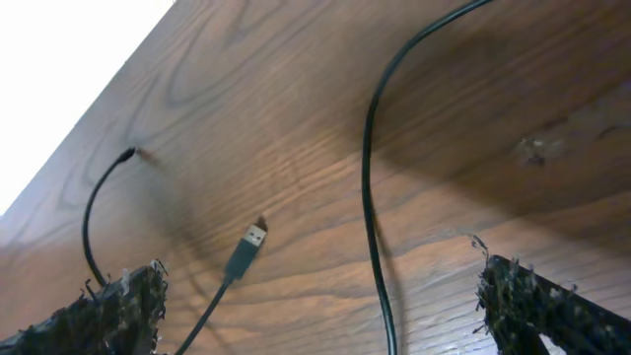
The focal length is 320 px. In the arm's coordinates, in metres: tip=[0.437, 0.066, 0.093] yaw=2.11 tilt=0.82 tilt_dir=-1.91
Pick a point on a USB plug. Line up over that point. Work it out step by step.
USB plug: pixel (250, 242)
Going straight down, the gripper lands at: (415, 265)
Offset right in the picture ≈ -0.125 m
Offset up in the picture ≈ 0.009 m
Picture right, in the arm's axes = (cos(yaw), sin(yaw)) = (cos(2.11), sin(2.11)) = (-0.513, 0.858)
Picture up, in the arm's axes = (-sin(yaw), cos(yaw)) = (-0.858, -0.513)
Move = offset right × picture right + offset up × picture up = -0.125 × (-0.513, 0.858) + 0.009 × (-0.858, -0.513) = (0.056, -0.112) m
New position = tip + move = (0.437, 0.066) + (0.056, -0.112) = (0.493, -0.046) m
Length of the move = √(0.056² + (-0.112)²) = 0.125 m
Lined up before the move (within 0.02 m)? 0.125 ≥ 0.02, so no
